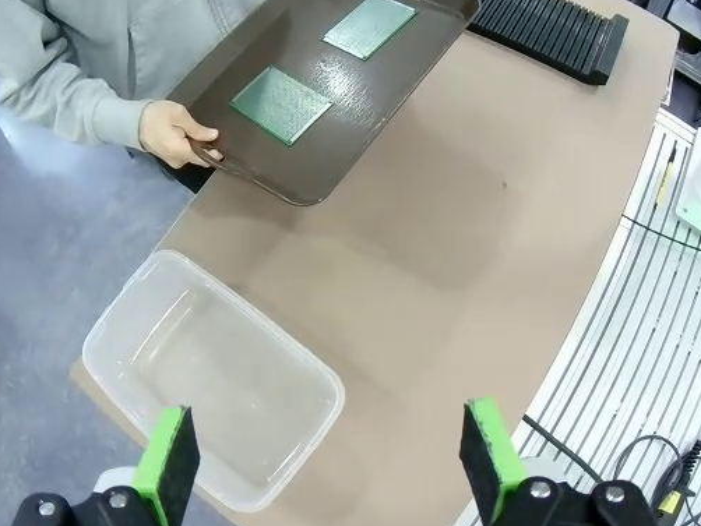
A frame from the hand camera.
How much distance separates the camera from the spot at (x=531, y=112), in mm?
780 millimetres
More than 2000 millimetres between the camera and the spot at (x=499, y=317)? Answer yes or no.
no
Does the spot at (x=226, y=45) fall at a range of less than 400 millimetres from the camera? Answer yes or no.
no
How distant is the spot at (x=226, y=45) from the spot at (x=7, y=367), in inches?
65.4 inches
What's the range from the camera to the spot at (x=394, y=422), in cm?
64.7 centimetres
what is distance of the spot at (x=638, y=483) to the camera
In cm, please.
70.0 centimetres
